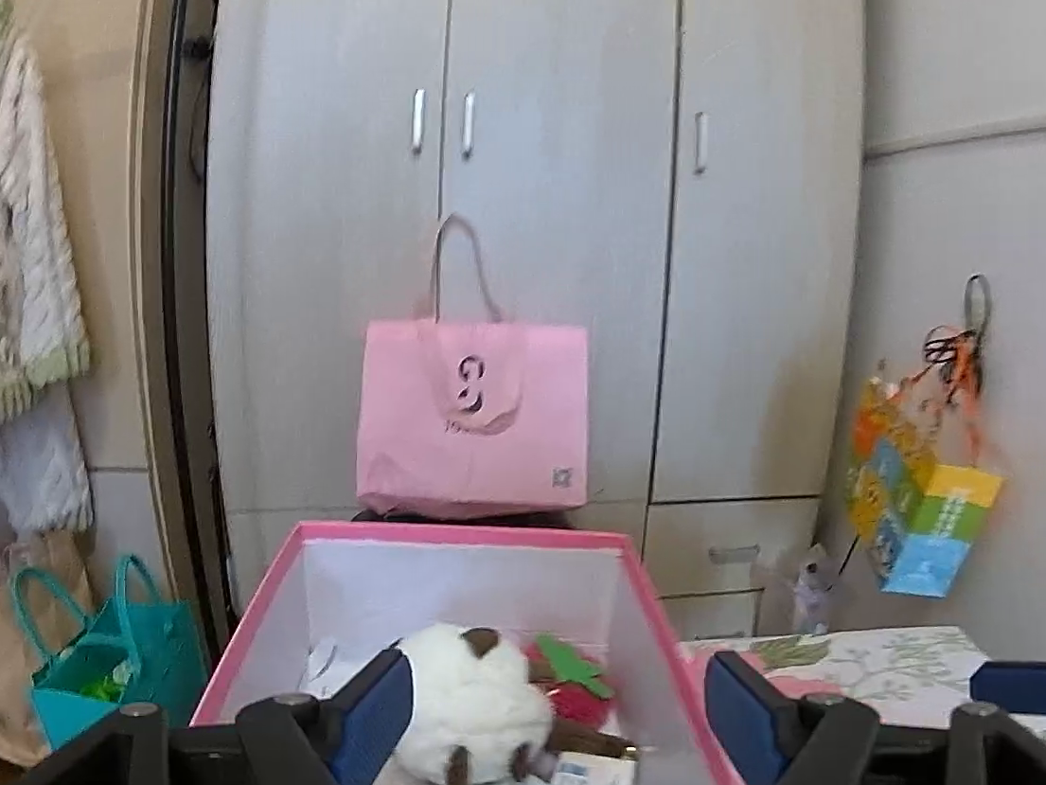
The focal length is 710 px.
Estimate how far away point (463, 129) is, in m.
0.911
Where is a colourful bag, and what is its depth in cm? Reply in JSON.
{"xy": [472, 417], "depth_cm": 94.9}
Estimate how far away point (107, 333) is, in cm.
100.8
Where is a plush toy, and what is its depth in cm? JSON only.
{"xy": [477, 728], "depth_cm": 29.3}
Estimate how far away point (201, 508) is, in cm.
108.9
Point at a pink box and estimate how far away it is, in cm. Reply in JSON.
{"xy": [356, 587], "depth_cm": 42.6}
